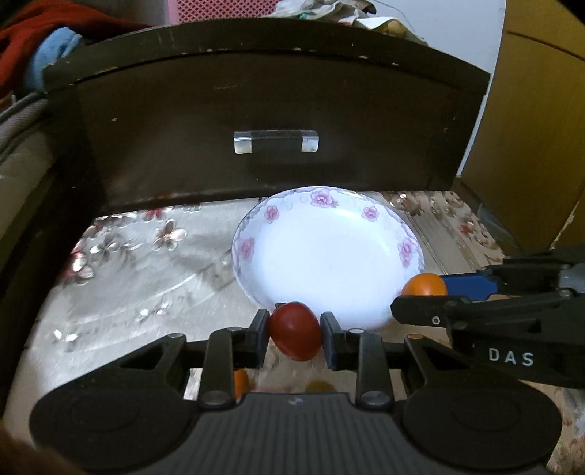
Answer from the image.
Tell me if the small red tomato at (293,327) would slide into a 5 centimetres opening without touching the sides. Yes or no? yes
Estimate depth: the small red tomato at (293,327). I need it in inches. 5.5
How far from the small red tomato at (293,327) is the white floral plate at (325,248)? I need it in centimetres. 15.2
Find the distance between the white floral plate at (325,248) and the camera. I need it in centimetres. 28.1
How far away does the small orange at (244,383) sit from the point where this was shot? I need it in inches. 7.0
